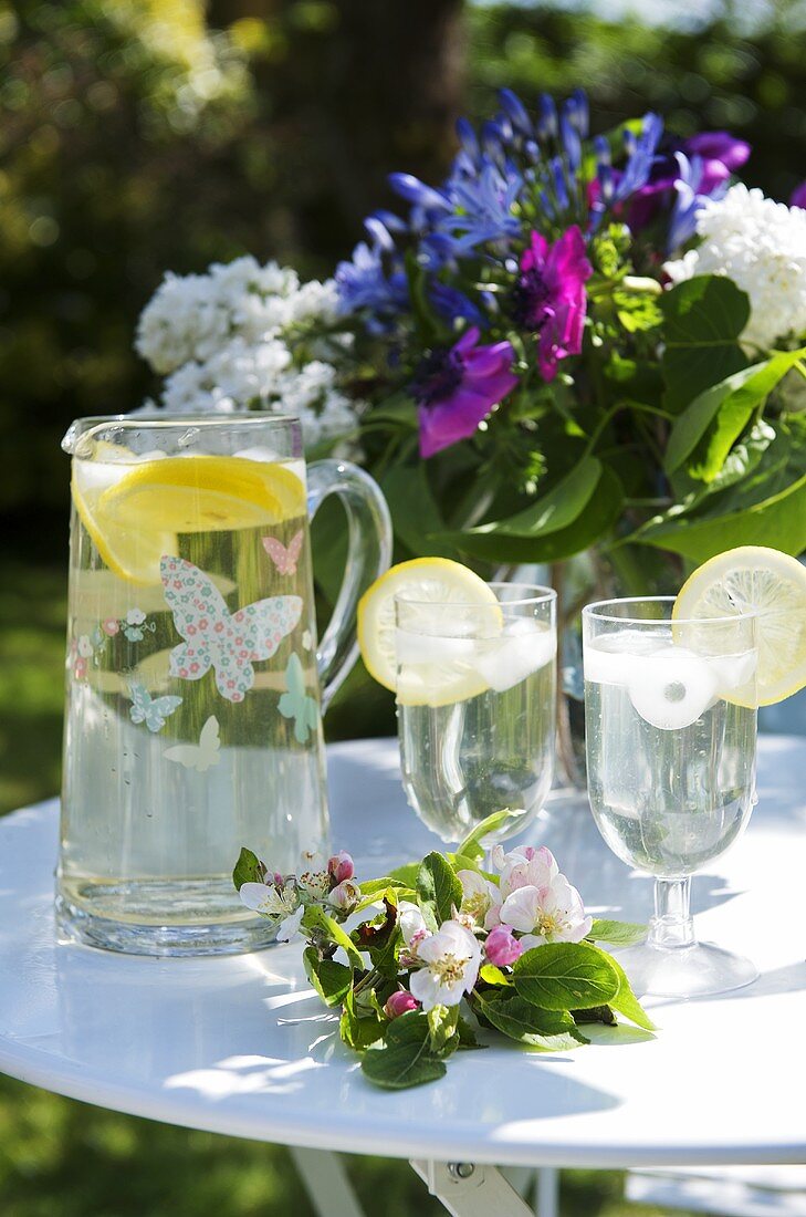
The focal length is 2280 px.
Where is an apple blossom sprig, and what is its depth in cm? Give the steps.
Pixel: (449, 952)
Opposite edges: (241, 897), (627, 981)
Span in the image = √((627 - 241)² + (981 - 897)²) = 395 px
Actual span ≈ 15.4 cm
Depth = focal length × actual span / span in the image = 2280 × 15.4 / 395 = 88.9 cm
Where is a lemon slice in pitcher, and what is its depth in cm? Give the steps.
Pixel: (203, 495)
Opposite edges: (98, 501), (303, 491)
Span in the image = √((303 - 98)² + (501 - 491)²) = 205 px
Actual span ≈ 8.7 cm
Depth = focal length × actual span / span in the image = 2280 × 8.7 / 205 = 96.8 cm
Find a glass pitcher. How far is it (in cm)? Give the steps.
Pixel: (198, 669)
Opposite edges: (161, 950), (228, 417)
Span in the image = √((228 - 161)² + (950 - 417)²) = 537 px
Actual span ≈ 23.1 cm
Depth = focal length × actual span / span in the image = 2280 × 23.1 / 537 = 98.1 cm
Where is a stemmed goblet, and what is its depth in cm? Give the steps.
Pixel: (670, 768)
Opposite edges: (659, 596), (684, 995)
Span in the image = √((684 - 659)² + (995 - 596)²) = 400 px
Actual span ≈ 16.1 cm
Depth = focal length × actual span / span in the image = 2280 × 16.1 / 400 = 91.8 cm
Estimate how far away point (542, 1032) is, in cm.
87.8
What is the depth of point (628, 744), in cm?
92.0
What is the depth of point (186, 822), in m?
0.98
